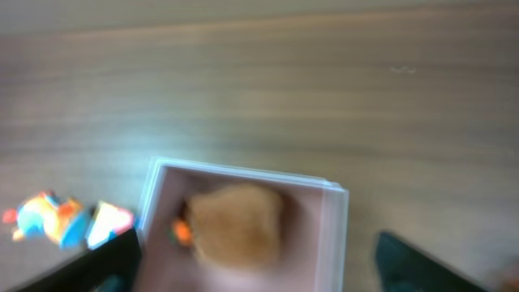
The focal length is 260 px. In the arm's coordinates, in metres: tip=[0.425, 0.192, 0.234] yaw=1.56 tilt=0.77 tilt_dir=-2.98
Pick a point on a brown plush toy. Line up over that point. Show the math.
Brown plush toy: at (233, 214)
Going straight down, the gripper lands at: (289, 237)
Error right in the image: about -0.052 m
Error up in the image: about 0.022 m
Image right, in the arm's axes = (cos(yaw), sin(yaw)) = (cos(1.56), sin(1.56)) = (0.011, 1.000)
Image up, in the arm's axes = (-sin(yaw), cos(yaw)) = (-1.000, 0.011)
Move = error right * image right + error up * image up = -0.052 * (0.011, 1.000) + 0.022 * (-1.000, 0.011) = (-0.023, -0.052) m
New position = tip + move = (0.425, 0.192) + (-0.023, -0.052) = (0.402, 0.140) m
Length of the move = sqrt((-0.023)^2 + (-0.052)^2) = 0.057 m
Lined up before moving (within 0.02 m)? 0.057 >= 0.02, so no
